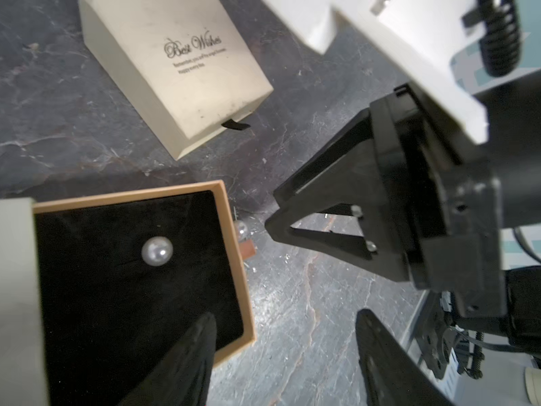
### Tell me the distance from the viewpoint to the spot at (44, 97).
124 millimetres

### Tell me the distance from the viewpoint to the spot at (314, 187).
108 millimetres

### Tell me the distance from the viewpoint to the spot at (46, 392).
85 millimetres

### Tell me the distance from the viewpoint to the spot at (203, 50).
140 millimetres

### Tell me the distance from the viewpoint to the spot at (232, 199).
173 millimetres

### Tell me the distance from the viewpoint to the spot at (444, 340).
287 millimetres

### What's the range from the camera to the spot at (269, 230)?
141 millimetres

